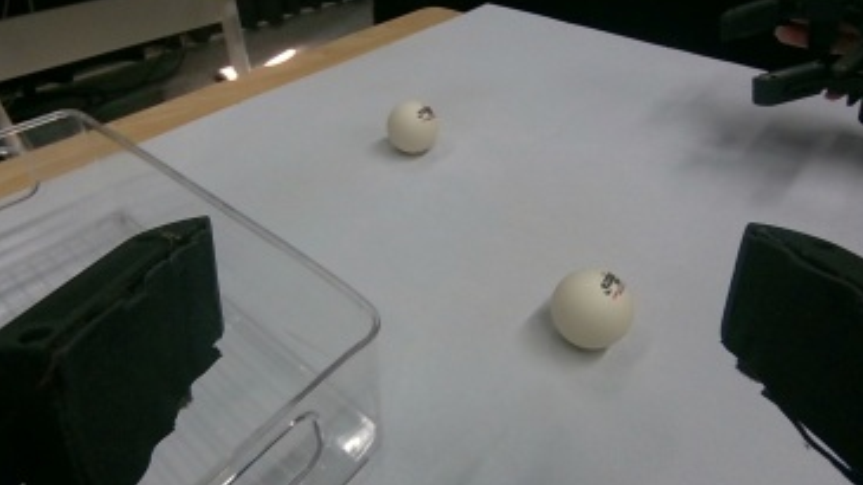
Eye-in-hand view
[request] Would you say the white ping-pong ball at column 592, row 299 is wider than 2 in?
[reply] No.
[request] Out of the white ping-pong ball at column 592, row 299 and the tray at column 41, row 218, which is closer in?
[reply] The white ping-pong ball.
[request] I'd like to know the distance between the white ping-pong ball at column 592, row 299 and the tray at column 41, row 218. Give it in inches. No need to be exact.
[reply] 14 in.
